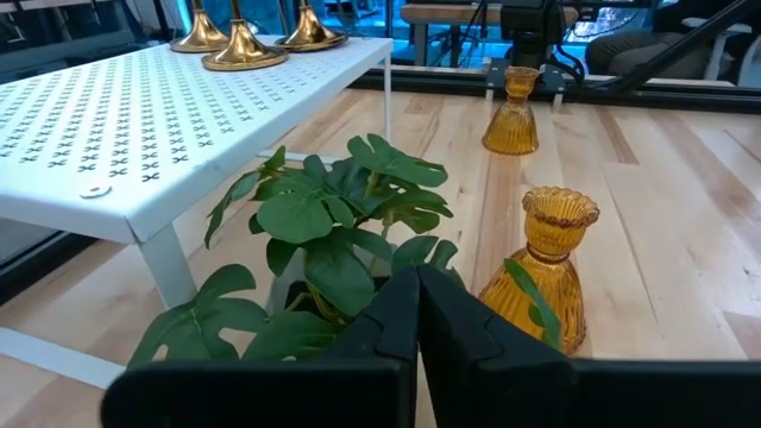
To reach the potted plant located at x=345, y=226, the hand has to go left.
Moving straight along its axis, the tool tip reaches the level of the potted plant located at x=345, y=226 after 0.041 m.
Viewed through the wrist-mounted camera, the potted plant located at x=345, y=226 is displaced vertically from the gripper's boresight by 0.002 m up.
